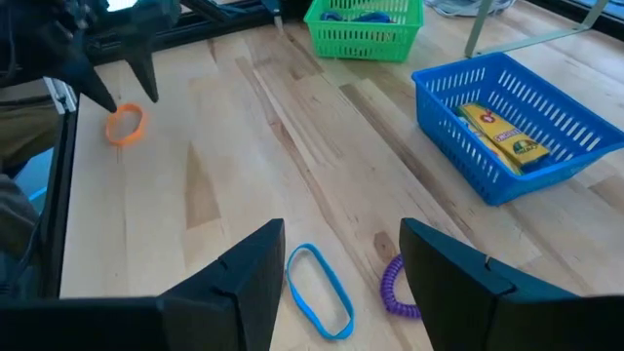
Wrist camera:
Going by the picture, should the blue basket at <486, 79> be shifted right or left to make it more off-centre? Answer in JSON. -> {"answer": "right"}
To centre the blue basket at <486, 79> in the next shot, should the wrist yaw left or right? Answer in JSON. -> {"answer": "right"}
